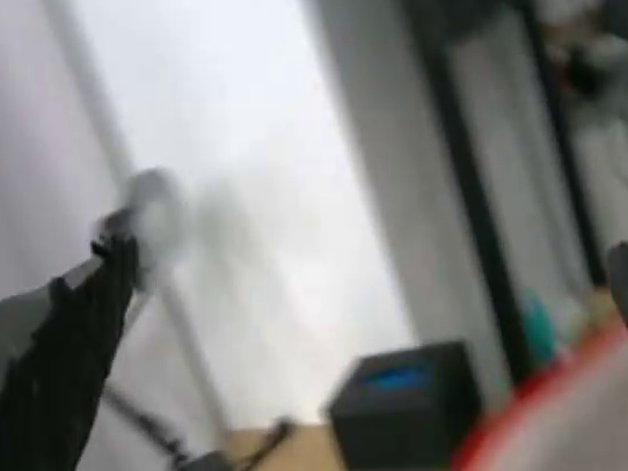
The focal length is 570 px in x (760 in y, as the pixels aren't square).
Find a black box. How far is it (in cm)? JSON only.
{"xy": [404, 410], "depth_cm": 76.7}
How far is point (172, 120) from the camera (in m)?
1.056
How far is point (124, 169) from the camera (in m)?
1.193
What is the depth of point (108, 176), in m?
1.171
